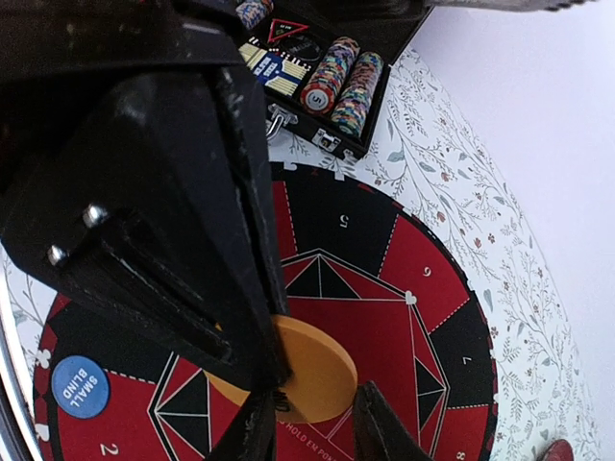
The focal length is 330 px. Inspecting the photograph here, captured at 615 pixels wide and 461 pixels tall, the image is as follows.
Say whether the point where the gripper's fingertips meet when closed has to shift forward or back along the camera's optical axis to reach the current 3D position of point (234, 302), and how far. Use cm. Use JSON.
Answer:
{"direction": "back", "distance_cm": 3.0}

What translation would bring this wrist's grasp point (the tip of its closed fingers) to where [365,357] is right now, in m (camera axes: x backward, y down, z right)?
(-0.194, 0.069, 0.051)

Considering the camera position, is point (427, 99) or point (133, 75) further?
point (427, 99)

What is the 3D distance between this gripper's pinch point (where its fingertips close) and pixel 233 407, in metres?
0.172

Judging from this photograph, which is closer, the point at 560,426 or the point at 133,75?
the point at 133,75

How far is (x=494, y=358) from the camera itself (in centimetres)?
35.0

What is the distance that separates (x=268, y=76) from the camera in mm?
345

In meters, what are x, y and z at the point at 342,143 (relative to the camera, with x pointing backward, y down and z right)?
(-0.349, -0.093, 0.036)

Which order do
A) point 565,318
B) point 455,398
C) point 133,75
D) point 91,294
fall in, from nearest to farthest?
point 133,75 → point 91,294 → point 455,398 → point 565,318

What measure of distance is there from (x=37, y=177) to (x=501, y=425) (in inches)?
18.95

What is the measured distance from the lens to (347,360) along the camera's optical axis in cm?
8.3

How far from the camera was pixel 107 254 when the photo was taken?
0.235 feet

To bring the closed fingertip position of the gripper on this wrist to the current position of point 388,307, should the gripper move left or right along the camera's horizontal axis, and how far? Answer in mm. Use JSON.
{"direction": "right", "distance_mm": 79}

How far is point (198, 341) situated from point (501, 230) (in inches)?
19.76

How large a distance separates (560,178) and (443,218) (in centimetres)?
25.4

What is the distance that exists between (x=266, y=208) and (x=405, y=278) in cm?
29.5

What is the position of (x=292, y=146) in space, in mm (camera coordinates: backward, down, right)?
(-353, -90, -18)

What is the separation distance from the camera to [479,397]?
320 millimetres

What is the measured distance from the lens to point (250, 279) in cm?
6.4

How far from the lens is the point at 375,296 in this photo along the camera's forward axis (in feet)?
1.040

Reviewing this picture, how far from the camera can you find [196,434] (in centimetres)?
20.7

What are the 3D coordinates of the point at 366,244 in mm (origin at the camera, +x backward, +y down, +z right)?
(-338, 17, 60)

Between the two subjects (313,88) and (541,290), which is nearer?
(313,88)

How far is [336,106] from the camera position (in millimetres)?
368

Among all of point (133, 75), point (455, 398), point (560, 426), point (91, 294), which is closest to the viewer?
point (133, 75)

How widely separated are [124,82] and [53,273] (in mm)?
54

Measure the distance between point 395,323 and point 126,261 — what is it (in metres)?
0.287
